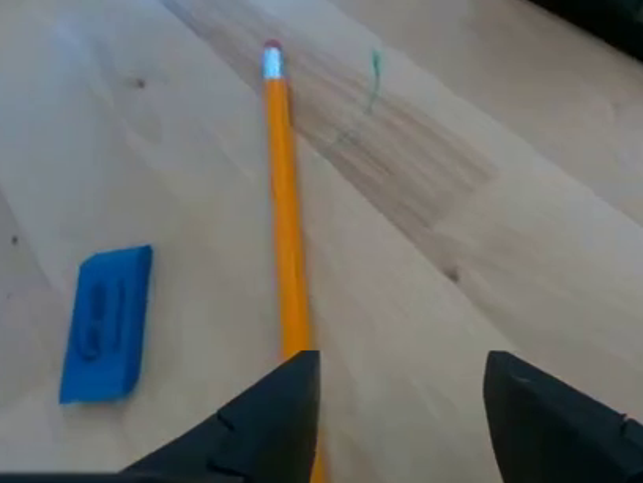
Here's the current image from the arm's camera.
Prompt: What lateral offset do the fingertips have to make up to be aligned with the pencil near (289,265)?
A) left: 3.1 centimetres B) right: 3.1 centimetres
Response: A) left: 3.1 centimetres

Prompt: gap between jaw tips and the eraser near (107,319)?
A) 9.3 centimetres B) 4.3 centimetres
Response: A) 9.3 centimetres

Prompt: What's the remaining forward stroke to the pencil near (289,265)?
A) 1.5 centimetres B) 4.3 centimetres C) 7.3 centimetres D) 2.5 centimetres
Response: B) 4.3 centimetres

